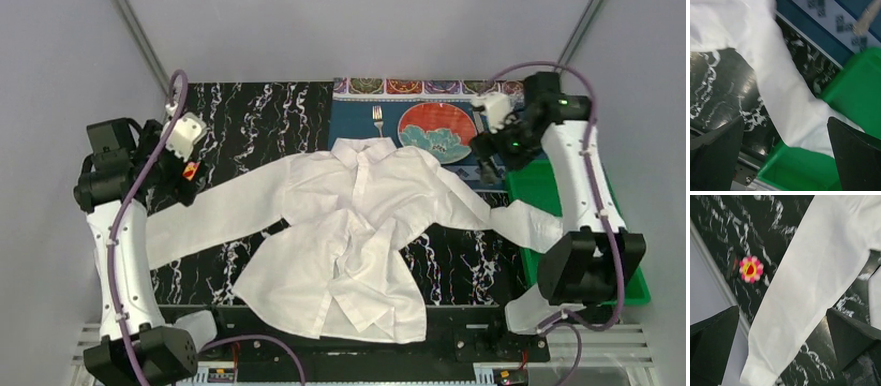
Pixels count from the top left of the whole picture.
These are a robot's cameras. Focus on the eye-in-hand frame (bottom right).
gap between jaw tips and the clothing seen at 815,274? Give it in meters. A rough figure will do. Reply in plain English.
From the end effector fingertips to the clothing seen at 815,274 it is 0.25 meters.
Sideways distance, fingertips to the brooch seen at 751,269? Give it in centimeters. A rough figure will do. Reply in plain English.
I need to move sideways to line up with the brooch seen at 751,269, and the move is 9 centimeters left.
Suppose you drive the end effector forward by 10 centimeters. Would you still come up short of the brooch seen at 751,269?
yep
